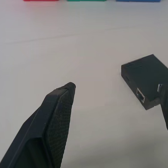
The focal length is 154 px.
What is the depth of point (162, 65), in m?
0.18
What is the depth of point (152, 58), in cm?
18.8
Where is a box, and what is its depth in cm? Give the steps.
Position in the image: (150, 80)
Endpoints: (132, 91), (166, 66)
Span in the image = sqrt((166 - 132)**2 + (91 - 66)**2) = 42 px
Physical span ~ 4.9 cm
Depth = focal length * physical span / span in the image = 154 * 4.9 / 42 = 18.0 cm
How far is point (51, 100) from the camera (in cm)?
7.2
